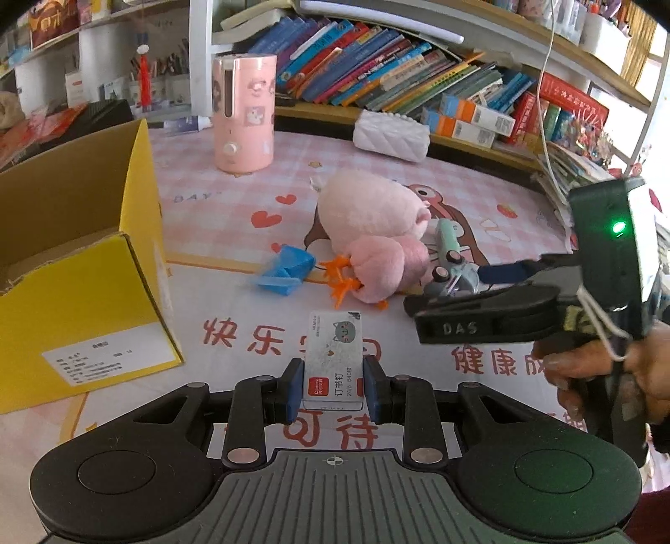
(1) Which object has the greater depth, the pink plush toy at (x=373, y=222) or the table mat at (x=482, y=201)?
Solution: I think the table mat.
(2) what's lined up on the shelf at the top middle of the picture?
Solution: a row of books
(3) What's the distance to the yellow box at (x=84, y=268) from the camera position? Round it.
Solution: I'd estimate 0.11 meters.
(4) The spot at (x=147, y=188) is how far from the camera? Round it.
Solution: The camera is 0.21 meters from the spot at (x=147, y=188).
(5) Quick sanity check: the point at (x=333, y=360) more than 0.1 meters out from the camera? (yes/no)
Solution: Yes
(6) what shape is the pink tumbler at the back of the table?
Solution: It's a tall cylinder.
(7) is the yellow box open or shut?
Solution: open
